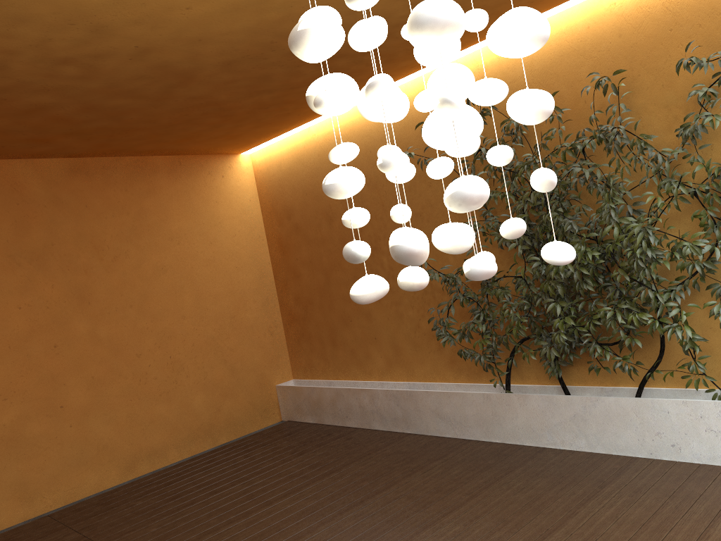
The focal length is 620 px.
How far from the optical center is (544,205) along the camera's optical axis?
4295 millimetres

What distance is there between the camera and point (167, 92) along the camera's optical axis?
438 centimetres

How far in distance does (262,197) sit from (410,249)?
5.75 meters

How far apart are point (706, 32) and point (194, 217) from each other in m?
4.77

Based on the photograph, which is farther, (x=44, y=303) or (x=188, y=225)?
(x=188, y=225)

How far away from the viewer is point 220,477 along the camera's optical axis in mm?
5254

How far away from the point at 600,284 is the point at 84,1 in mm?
3523

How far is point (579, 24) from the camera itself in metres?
4.15

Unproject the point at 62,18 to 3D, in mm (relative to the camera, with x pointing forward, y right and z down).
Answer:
(2991, -1428, -1206)

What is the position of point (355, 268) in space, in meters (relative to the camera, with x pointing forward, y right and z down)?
(6.07, -0.04, -0.02)

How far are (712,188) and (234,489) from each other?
3980 millimetres

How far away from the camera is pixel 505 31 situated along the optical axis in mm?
1525

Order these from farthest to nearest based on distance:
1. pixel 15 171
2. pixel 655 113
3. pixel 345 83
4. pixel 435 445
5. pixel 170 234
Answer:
1. pixel 170 234
2. pixel 15 171
3. pixel 435 445
4. pixel 655 113
5. pixel 345 83

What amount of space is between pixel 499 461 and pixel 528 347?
0.86 metres

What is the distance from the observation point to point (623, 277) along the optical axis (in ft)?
13.8

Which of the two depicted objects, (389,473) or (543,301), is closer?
(543,301)

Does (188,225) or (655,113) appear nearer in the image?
(655,113)

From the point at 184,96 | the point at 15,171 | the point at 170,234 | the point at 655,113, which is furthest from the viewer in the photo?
the point at 170,234

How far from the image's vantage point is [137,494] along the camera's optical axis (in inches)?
206

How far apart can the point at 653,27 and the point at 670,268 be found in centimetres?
150

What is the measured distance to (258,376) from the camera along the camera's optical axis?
22.3ft

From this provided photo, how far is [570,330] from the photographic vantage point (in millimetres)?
4125

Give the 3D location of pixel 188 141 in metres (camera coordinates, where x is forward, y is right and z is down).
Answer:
(5.94, -1.64, -1.22)
